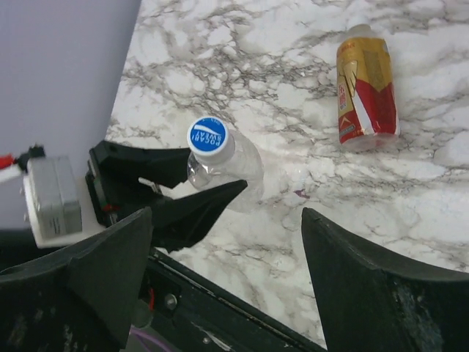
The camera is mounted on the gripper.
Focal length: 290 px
fingertips to the red label at (366, 92) under 57 centimetres? Write 1 for yes and 0 for no.
Answer:
1
